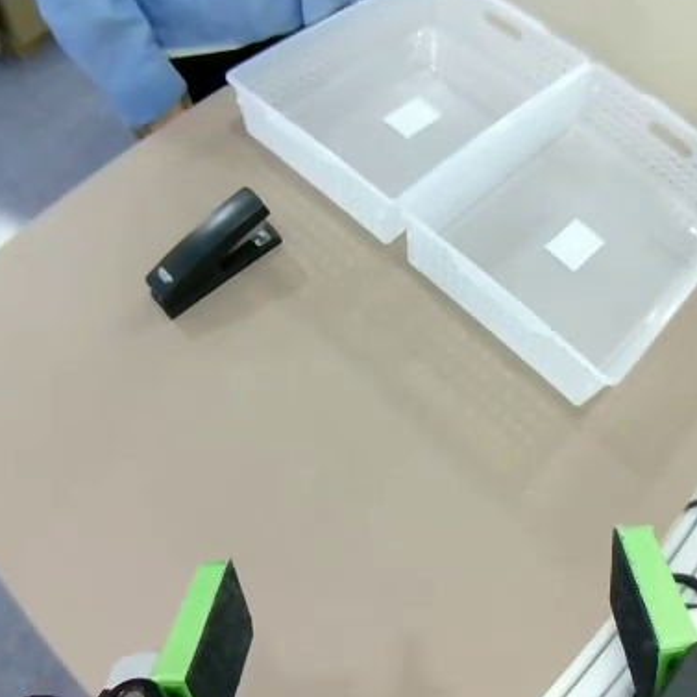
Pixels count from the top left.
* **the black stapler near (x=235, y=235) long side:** 11.4 centimetres.
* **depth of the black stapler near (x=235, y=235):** 52.1 centimetres.
